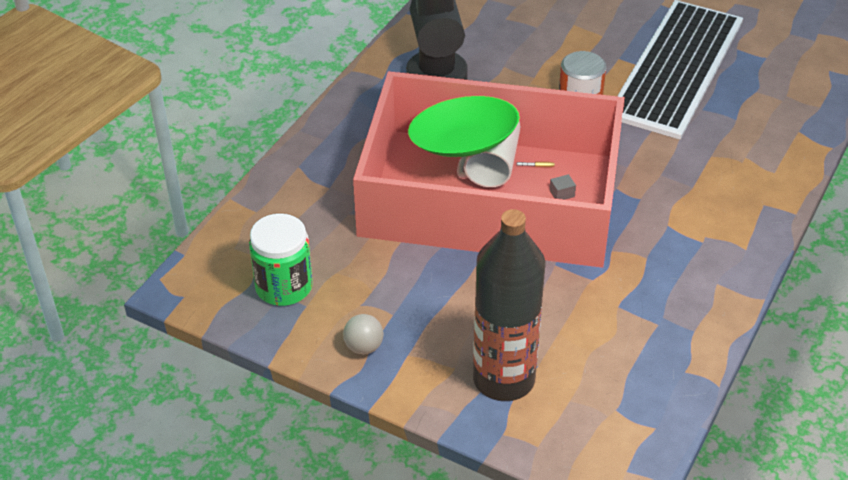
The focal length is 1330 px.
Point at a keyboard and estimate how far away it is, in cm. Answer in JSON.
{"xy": [677, 68], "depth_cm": 231.4}
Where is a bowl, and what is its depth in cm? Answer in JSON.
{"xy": [464, 126], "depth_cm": 210.0}
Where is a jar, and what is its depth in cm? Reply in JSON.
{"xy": [280, 259], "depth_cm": 188.2}
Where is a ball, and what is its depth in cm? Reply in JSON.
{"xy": [363, 334], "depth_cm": 184.8}
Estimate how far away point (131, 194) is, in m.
3.10
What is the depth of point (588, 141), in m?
2.16
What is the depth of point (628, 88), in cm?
227.4
